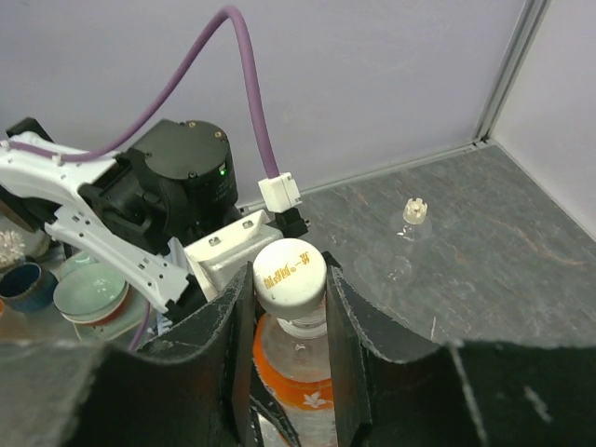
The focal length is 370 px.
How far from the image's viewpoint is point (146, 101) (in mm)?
627

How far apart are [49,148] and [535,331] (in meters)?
0.742

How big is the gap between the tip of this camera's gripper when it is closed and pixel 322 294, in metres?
0.017

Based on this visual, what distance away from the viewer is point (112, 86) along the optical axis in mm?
589

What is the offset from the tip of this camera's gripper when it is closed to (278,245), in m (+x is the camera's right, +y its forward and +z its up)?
(-0.005, -0.004, 0.012)

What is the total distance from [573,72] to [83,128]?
908mm

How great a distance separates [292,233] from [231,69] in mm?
521

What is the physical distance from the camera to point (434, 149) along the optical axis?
0.947 m

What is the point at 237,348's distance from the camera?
9.0 cm

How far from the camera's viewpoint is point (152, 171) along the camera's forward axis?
238 millimetres

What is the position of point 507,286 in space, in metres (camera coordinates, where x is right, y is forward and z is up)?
(0.385, 0.659, -0.113)

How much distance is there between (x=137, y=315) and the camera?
635 millimetres

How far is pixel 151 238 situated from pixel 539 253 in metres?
0.710

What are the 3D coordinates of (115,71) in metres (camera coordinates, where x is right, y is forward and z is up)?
(-0.289, 0.573, 0.243)

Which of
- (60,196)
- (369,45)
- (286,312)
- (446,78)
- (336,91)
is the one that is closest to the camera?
(286,312)

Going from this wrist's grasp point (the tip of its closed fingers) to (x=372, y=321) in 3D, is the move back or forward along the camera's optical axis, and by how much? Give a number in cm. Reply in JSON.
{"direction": "back", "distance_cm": 6.0}

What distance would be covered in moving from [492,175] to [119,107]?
2.582ft

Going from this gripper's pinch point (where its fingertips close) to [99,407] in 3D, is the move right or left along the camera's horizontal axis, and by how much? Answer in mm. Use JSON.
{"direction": "left", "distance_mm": 17}

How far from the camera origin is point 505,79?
2.678ft

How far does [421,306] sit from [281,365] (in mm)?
521

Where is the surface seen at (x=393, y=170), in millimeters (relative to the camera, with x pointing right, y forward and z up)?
(229, 859, 126)

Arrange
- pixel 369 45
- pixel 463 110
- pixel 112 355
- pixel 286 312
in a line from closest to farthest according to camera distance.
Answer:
1. pixel 112 355
2. pixel 286 312
3. pixel 369 45
4. pixel 463 110

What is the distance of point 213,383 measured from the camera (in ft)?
0.209

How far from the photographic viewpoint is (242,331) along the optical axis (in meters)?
0.101

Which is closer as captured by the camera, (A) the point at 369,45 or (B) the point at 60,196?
(B) the point at 60,196

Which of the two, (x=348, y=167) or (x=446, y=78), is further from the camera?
(x=348, y=167)

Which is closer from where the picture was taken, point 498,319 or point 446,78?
point 498,319
